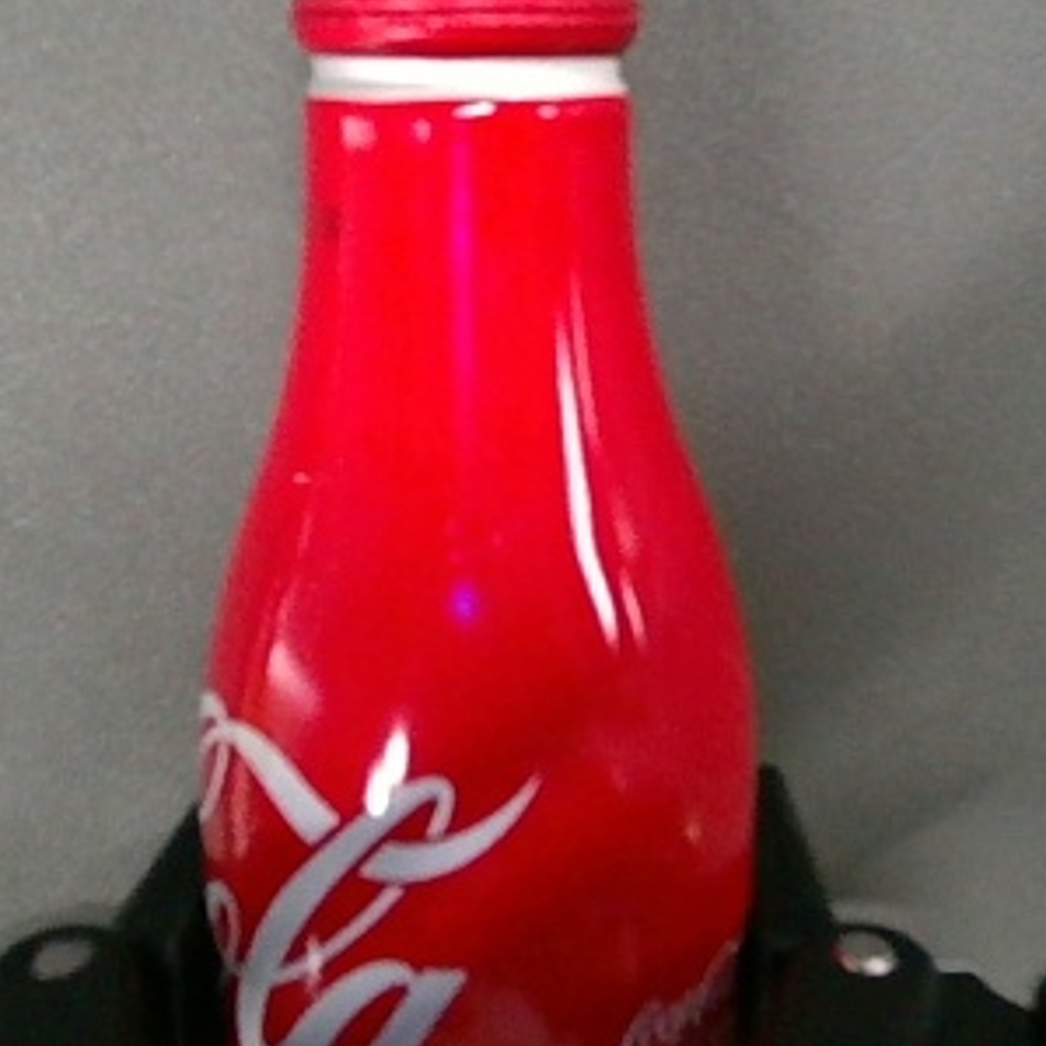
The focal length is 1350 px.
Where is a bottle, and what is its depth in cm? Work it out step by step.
Position in the image: (484, 753)
Edges: (246, 512), (708, 512)
Size in pixels = 708 - 246 = 462 px
Physical size ≈ 3.9 cm
Depth = focal length × physical size / size in pixels = 1350 × 3.9 / 462 = 11.4 cm
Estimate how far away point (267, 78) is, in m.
0.134
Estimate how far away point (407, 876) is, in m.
0.105
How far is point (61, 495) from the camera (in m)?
0.142
